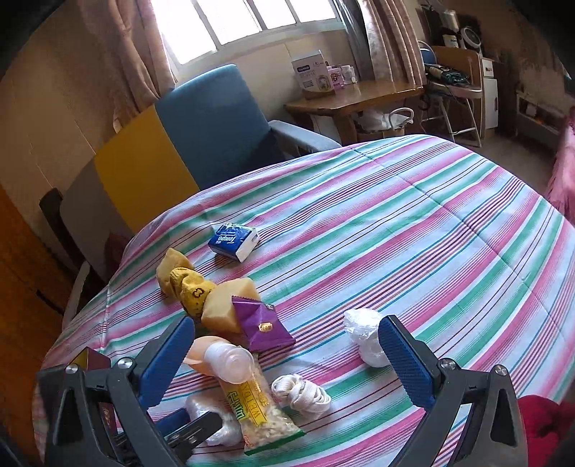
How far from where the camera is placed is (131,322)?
0.325 metres

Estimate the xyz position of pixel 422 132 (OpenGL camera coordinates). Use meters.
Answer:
(0.653, 0.570, -0.797)

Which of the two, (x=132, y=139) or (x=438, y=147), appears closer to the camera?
(x=438, y=147)

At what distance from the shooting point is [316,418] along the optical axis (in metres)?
0.149

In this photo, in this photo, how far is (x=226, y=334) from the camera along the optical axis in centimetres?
23.8

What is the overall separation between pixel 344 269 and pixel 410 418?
18.1 cm

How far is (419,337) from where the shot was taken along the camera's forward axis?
170mm

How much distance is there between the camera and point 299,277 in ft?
0.894

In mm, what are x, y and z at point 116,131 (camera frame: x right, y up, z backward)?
(-836, 588, -723)

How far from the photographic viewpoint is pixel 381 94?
0.648 meters

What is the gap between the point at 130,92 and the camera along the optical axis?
62.4 centimetres

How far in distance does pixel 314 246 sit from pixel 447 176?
0.269m

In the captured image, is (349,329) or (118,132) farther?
(118,132)

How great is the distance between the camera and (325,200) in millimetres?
347

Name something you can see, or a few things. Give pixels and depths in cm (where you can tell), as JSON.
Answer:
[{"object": "crumpled white plastic bag", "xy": [363, 338], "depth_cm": 15.9}, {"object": "purple sachet", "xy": [262, 323], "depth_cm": 19.8}, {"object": "clear cap", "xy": [219, 356]}, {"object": "yellow snack packet", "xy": [259, 413], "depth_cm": 15.2}, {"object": "yellow sponge block", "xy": [226, 305], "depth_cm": 21.9}, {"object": "yellow box", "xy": [90, 359]}]

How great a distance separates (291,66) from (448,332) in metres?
1.310

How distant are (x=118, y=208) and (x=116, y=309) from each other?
61.7cm

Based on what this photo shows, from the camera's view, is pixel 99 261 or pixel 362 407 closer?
pixel 362 407
